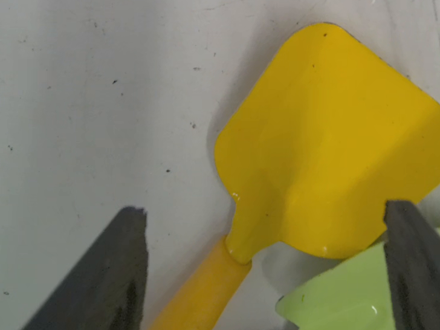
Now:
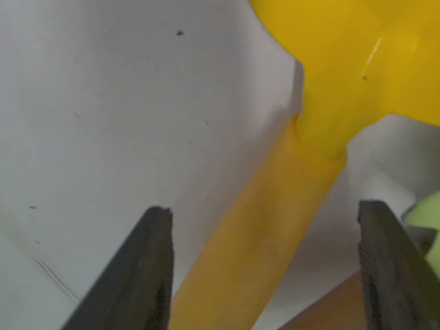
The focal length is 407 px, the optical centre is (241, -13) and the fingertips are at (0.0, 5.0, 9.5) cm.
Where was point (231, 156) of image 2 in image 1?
[180, 259]
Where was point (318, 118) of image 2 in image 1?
[238, 237]
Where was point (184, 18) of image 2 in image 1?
[173, 162]
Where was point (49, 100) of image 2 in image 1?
[62, 201]
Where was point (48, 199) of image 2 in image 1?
[21, 287]
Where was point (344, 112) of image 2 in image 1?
[253, 234]
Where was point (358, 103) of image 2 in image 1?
[261, 229]
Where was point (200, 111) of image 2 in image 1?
[167, 225]
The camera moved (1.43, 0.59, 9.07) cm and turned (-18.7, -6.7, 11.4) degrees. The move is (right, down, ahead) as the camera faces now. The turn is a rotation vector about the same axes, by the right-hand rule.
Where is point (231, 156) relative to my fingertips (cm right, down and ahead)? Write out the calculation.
Same point in image 1: (180, 259)
Lens distortion: small, but non-square pixels can throw off triangulation
Depth by eye ≈ 11.8 cm
Right of the camera ≈ -0.3 cm
Down from the camera ≈ 4.6 cm
From the fingertips = (right, down, depth) - fingertips = (-0.3, 4.6, 11.8) - (0.0, 5.0, 9.5) = (-0.3, -0.4, 2.3) cm
Between the fingers? no
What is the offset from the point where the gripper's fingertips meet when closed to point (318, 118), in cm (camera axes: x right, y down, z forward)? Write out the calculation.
Same point in image 1: (238, 237)
Lens distortion: small, but non-square pixels can throw off triangulation
Depth by eye ≈ 8.9 cm
Right of the camera ≈ 1.7 cm
Down from the camera ≈ 2.7 cm
From the fingertips = (right, down, depth) - fingertips = (1.7, 2.7, 8.9) - (0.0, 5.0, 9.5) = (1.7, -2.3, -0.6) cm
Between the fingers? no
